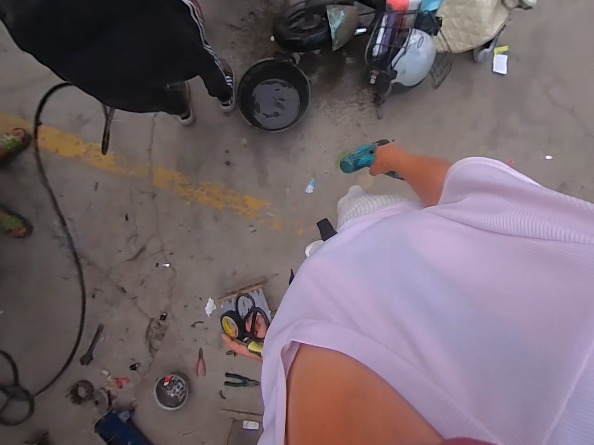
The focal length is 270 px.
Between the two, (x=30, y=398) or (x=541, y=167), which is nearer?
(x=30, y=398)

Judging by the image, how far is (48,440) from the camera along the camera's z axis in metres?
1.192

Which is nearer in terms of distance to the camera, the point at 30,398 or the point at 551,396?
the point at 551,396

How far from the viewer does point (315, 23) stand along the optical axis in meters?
1.333

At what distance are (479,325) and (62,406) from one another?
1.783m

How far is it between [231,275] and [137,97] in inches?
35.92

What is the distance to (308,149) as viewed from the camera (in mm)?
1446

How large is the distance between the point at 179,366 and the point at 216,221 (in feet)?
2.567

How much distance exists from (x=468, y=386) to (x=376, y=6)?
1603mm

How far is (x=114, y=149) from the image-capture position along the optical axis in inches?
58.88

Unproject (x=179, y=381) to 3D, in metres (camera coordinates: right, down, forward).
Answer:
(-0.580, 0.790, 1.325)

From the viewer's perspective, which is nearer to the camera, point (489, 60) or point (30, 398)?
point (30, 398)

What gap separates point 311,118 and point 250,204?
56.9 centimetres

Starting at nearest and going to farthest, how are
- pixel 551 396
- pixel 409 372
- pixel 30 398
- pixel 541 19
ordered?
pixel 551 396
pixel 409 372
pixel 30 398
pixel 541 19

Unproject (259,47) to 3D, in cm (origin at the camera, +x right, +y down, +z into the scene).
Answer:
(-21.6, -100.4, 153.2)

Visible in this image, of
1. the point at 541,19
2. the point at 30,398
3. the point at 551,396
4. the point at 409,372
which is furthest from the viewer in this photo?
the point at 541,19

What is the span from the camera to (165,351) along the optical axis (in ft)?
4.497

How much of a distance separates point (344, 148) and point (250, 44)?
31.18 inches

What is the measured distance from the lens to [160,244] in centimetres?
145.2

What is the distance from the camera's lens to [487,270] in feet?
0.517

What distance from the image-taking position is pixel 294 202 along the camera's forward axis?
4.749 ft

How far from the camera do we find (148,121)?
4.918ft

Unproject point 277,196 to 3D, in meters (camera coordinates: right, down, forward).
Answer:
(-0.105, -0.144, 1.463)
